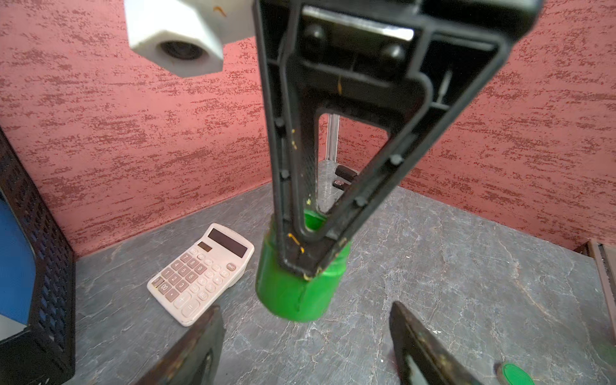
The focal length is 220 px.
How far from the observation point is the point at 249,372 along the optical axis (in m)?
0.264

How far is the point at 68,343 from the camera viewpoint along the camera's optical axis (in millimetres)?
271

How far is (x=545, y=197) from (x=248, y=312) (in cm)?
70.4

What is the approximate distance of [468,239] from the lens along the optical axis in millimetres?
482

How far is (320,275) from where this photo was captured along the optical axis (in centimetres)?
7.7

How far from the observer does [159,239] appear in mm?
456

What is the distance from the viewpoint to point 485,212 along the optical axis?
1.997 ft

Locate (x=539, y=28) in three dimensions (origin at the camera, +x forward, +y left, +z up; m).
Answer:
(0.443, -0.479, 0.313)

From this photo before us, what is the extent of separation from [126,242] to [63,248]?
3.43 inches

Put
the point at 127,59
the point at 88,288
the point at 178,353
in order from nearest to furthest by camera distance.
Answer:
1. the point at 178,353
2. the point at 88,288
3. the point at 127,59

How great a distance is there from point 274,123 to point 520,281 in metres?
0.542

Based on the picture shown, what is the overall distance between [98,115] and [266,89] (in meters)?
0.498

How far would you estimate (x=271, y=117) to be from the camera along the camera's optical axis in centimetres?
6.4

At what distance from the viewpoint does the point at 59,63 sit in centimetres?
33.8

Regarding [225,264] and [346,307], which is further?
[225,264]

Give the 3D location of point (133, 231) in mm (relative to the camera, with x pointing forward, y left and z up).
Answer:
(489, 390, -86)

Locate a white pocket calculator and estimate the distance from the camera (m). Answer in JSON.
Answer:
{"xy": [199, 273], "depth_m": 0.358}

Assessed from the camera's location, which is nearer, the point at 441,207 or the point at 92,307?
the point at 92,307
